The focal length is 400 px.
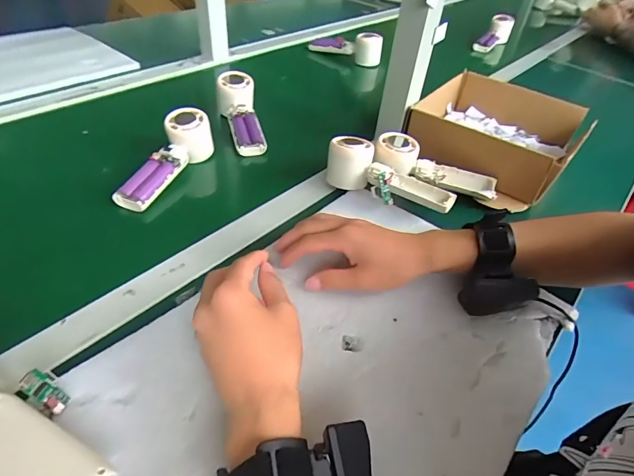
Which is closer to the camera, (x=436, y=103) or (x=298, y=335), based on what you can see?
(x=298, y=335)

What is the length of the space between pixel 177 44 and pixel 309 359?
32.96 inches

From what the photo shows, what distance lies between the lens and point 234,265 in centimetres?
29.6

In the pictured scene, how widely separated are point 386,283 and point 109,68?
64.7cm

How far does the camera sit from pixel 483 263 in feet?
1.24

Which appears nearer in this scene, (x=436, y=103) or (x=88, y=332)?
(x=88, y=332)

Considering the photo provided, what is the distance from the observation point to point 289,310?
293 mm

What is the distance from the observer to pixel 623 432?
255mm

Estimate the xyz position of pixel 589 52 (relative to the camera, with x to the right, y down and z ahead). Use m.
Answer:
(0.801, -0.545, 1.176)

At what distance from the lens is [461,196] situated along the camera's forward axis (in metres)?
0.52

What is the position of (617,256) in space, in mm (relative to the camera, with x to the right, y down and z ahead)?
(281, 17, 373)

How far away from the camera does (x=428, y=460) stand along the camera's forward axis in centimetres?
28.7

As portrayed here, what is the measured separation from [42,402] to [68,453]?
0.170 feet

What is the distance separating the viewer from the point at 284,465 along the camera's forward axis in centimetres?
22.2

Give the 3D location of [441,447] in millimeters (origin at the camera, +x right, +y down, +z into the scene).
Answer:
(91, 154, 294)

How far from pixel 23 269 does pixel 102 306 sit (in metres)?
0.27

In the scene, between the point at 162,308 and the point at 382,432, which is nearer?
the point at 382,432

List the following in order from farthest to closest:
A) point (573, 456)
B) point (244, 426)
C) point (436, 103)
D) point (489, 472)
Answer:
point (436, 103) → point (573, 456) → point (489, 472) → point (244, 426)

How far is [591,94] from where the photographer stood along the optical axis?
3.603 feet

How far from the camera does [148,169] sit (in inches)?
19.26

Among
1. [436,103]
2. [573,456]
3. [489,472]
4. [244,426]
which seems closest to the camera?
[244,426]

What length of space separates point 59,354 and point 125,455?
0.390ft

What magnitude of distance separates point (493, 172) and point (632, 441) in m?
0.36
